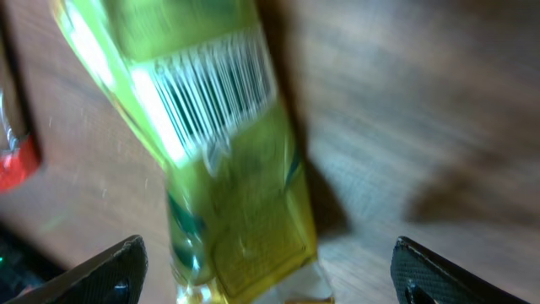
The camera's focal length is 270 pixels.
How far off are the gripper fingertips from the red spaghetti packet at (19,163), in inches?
8.1 in

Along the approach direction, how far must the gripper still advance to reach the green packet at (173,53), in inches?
0.2 in

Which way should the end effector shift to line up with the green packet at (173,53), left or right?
left

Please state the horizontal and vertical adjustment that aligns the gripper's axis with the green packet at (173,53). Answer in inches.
left 1.0 in and up 2.5 in

